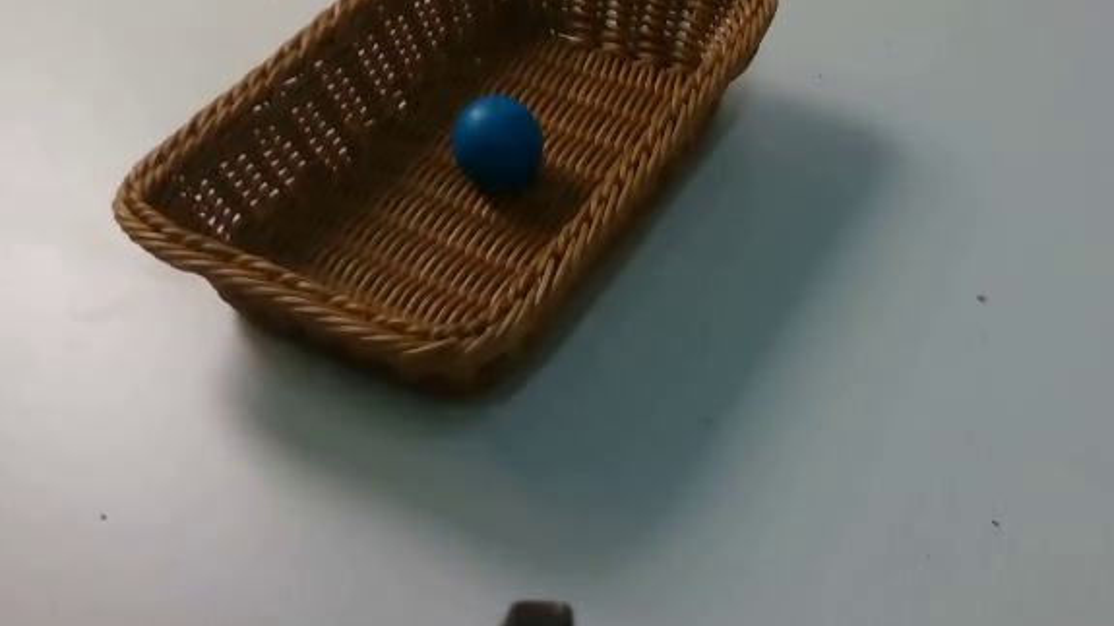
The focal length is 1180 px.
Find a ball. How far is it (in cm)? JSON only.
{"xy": [498, 140], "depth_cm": 54.9}
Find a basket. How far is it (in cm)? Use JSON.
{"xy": [398, 231], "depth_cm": 56.1}
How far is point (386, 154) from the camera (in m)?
0.600
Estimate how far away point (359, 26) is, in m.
0.590
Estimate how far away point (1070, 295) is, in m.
0.536
